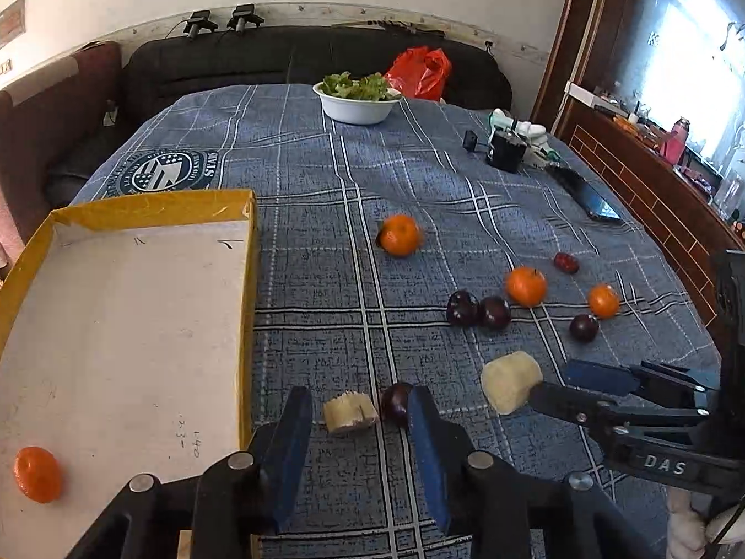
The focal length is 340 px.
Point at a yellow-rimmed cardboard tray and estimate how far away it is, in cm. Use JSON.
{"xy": [247, 289], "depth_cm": 20.7}
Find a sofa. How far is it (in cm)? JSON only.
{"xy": [252, 63], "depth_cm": 112.7}
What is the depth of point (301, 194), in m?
0.346
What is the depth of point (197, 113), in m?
0.475
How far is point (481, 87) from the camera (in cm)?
128.0
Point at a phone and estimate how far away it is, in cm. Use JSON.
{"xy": [591, 198], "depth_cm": 44.0}
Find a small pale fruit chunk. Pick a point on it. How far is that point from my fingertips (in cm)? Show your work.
Where the fingertips would meet: pixel (360, 395), depth ≈ 13.1 cm
Small pale fruit chunk: pixel (349, 414), depth ≈ 17.7 cm
Forward = object depth - fingertip depth = 17.7 - 13.1 = 4.6 cm
Right of the fingertips ≈ -0.6 cm
Down from the fingertips ≈ 2.3 cm
Distance = sqrt(forward^2 + right^2 + down^2) = sqrt(4.6^2 + (-0.6)^2 + 2.3^2) = 5.2 cm
